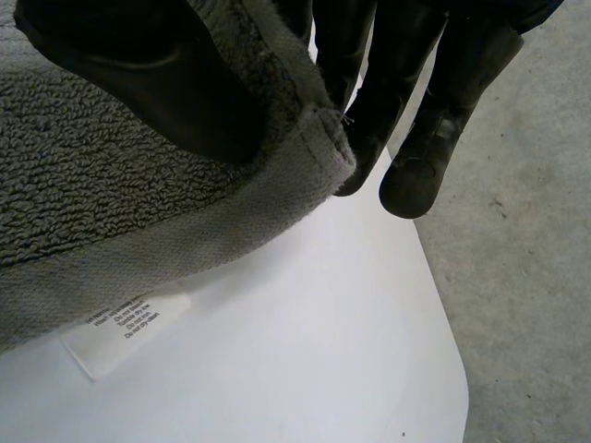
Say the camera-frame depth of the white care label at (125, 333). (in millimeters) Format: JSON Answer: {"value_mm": 144}
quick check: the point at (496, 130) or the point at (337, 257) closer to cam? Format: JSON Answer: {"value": "point at (337, 257)"}
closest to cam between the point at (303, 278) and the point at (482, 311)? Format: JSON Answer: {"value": "point at (303, 278)"}
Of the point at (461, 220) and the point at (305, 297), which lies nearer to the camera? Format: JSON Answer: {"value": "point at (305, 297)"}
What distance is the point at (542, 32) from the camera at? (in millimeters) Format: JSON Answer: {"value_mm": 408}
